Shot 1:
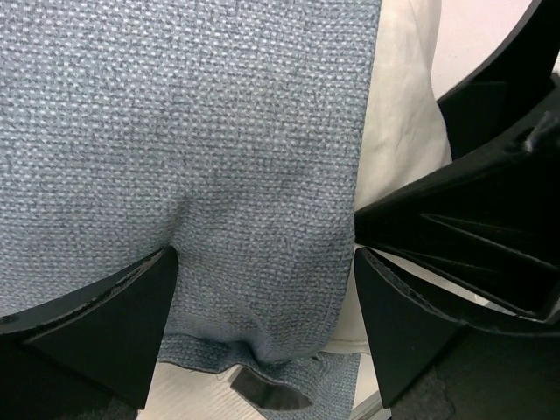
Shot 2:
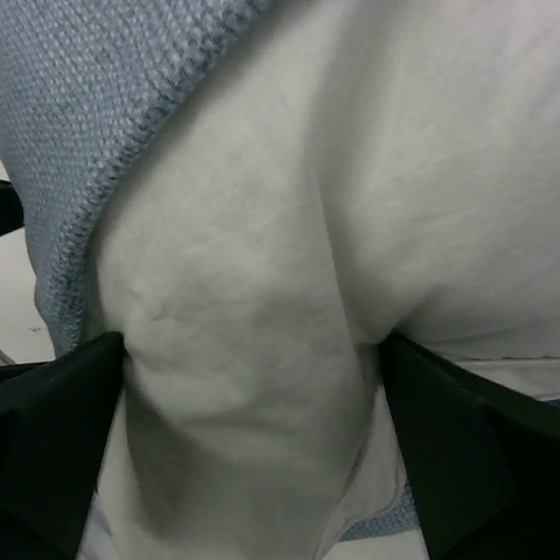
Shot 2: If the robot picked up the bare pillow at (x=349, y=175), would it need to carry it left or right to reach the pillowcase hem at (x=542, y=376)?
Right
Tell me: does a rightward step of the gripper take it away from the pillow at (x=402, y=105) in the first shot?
No
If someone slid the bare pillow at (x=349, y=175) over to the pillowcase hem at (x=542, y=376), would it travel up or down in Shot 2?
Down
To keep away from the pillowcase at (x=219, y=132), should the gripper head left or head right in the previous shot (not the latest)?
Right
